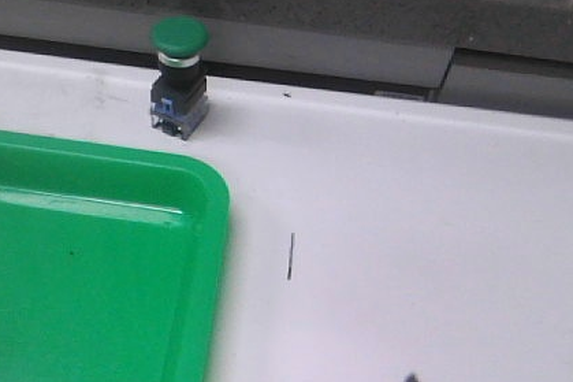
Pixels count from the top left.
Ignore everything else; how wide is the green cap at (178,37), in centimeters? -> Just about 3.7 centimeters.
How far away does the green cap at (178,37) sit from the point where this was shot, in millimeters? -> I'd estimate 439 millimeters.
